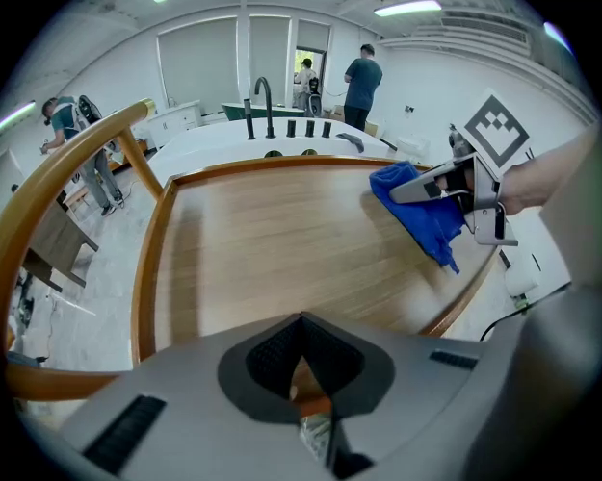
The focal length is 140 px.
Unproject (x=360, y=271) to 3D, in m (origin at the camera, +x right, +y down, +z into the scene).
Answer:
(0.062, 0.032, 0.143)

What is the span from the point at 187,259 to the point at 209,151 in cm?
69.7

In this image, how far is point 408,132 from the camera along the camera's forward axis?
2.370 metres

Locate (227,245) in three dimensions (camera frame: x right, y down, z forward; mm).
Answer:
(-77, 5, 144)

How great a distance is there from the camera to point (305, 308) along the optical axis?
119 mm

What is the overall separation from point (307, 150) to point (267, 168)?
63.6cm

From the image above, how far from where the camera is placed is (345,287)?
0.436 ft

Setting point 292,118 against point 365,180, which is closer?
point 365,180

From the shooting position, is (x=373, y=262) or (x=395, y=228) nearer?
(x=373, y=262)

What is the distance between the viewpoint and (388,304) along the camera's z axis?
0.412 ft

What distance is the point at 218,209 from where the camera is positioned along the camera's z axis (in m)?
0.169

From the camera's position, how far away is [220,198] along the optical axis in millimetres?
179

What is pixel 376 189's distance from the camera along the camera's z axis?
0.665 ft

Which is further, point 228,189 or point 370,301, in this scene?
point 228,189

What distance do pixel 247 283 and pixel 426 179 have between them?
225mm

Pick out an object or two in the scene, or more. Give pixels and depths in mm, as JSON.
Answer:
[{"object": "cloth", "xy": [420, 211], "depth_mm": 160}]

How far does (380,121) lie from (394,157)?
1.364 m

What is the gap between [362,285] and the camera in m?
0.135
